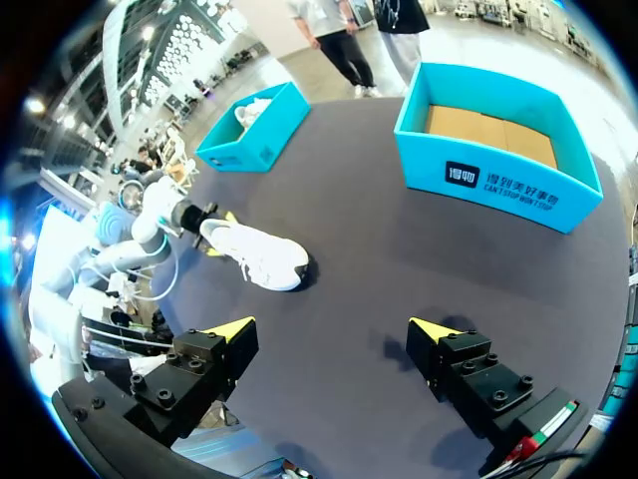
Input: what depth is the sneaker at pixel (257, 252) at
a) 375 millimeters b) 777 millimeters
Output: a)
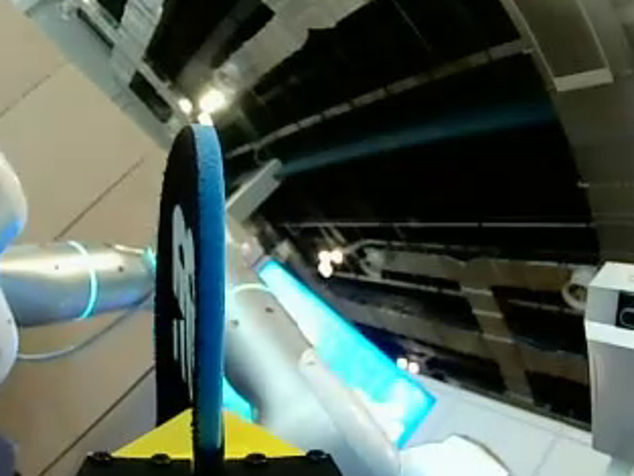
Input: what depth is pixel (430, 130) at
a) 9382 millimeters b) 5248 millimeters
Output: b)
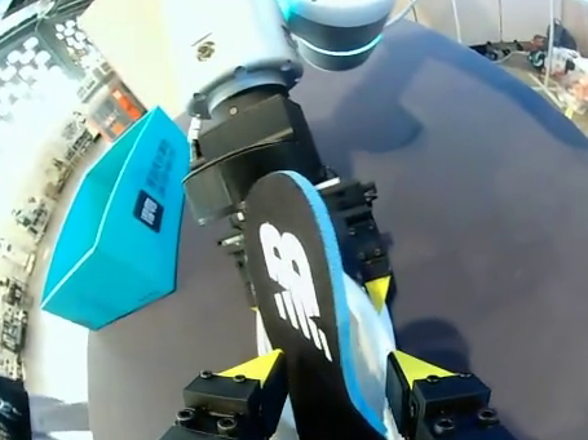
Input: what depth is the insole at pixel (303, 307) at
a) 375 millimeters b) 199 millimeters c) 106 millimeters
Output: c)
